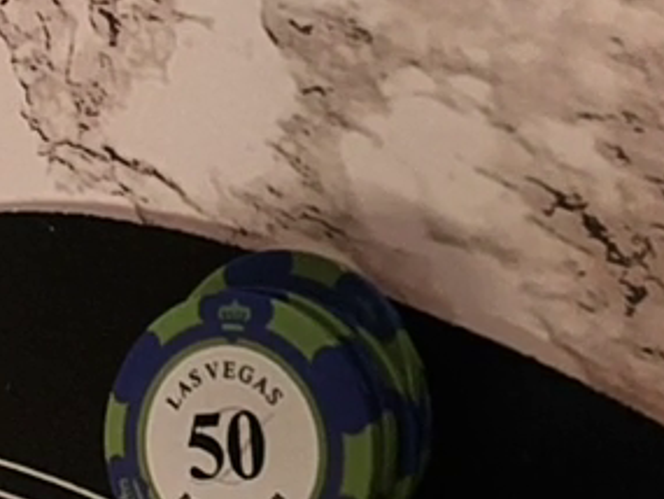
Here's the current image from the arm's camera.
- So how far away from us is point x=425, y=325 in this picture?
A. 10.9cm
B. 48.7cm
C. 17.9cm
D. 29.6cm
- A
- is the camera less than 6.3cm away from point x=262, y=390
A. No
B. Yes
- A
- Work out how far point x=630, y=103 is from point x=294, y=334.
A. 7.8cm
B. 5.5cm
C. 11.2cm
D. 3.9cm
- B
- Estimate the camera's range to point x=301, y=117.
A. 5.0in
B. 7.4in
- A
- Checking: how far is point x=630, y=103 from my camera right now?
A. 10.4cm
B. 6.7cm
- A
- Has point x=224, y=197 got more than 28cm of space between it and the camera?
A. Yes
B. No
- B
